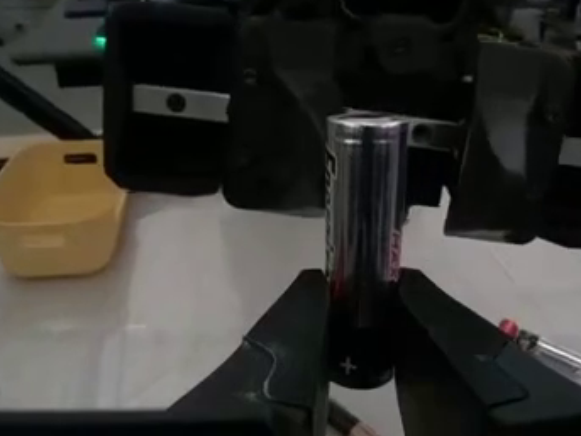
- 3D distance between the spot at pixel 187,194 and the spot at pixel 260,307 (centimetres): 26.3
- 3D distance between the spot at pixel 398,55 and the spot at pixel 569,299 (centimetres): 35.0
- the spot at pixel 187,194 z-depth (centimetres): 18.7
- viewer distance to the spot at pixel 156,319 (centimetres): 42.6
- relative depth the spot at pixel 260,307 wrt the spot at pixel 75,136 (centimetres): -14.1
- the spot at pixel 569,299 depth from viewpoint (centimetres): 44.6
